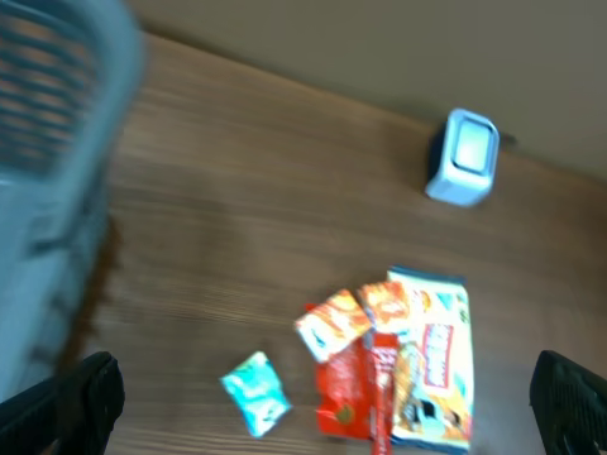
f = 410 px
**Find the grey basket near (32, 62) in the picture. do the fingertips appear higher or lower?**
Lower.

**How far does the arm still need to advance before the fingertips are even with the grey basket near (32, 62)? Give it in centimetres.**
About 23.4 centimetres.

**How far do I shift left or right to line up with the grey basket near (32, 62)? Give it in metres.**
Left: 0.205 metres.

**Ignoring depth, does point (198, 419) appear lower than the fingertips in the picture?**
Yes.

